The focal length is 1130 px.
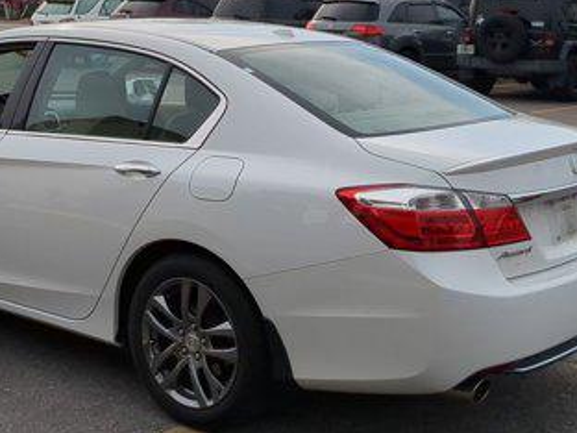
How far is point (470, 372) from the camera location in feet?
12.6

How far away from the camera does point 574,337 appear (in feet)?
13.9

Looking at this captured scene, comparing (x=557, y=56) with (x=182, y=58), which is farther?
(x=557, y=56)

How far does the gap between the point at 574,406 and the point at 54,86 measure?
8.36 ft

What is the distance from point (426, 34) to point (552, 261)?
14.1 m

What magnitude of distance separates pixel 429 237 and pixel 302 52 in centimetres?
139

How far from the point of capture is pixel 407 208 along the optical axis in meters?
3.79

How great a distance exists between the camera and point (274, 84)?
172 inches

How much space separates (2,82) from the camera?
5.28 meters

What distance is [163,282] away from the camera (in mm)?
4298

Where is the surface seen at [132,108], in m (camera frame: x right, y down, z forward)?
(-0.64, -0.44, 4.60)

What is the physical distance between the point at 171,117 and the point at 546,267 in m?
1.52

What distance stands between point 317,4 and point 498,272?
55.5 ft

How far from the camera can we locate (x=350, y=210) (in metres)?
3.84

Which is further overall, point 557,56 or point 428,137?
point 557,56

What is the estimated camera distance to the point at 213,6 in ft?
71.6

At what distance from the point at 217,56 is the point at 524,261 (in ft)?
4.70

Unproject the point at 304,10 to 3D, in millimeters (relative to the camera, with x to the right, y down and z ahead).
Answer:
(283, -3659, 20021)

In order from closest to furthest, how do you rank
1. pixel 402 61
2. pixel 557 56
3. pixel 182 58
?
1. pixel 182 58
2. pixel 402 61
3. pixel 557 56

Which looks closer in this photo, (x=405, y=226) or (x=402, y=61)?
(x=405, y=226)

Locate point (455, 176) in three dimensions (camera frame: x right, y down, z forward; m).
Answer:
(0.56, -0.14, 3.88)

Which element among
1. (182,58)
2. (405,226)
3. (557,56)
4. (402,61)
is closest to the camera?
(405,226)

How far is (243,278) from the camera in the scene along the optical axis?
403cm
